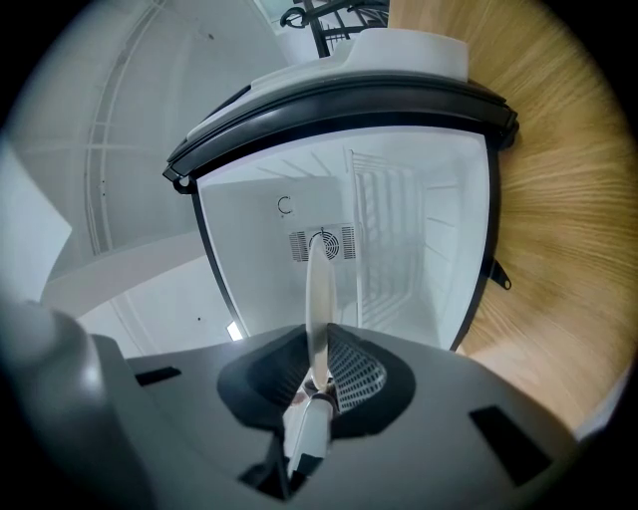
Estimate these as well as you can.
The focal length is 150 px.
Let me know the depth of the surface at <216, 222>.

About 22.6 centimeters.

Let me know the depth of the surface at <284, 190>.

About 36.6 centimeters.

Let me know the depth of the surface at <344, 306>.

About 41.1 centimeters.

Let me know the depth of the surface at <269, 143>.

About 14.9 centimeters.

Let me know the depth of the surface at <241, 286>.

About 27.7 centimeters.

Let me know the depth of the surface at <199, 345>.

About 192.1 centimeters.

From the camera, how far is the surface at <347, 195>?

About 34.5 centimeters.

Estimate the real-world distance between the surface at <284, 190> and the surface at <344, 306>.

About 35.4 centimeters.

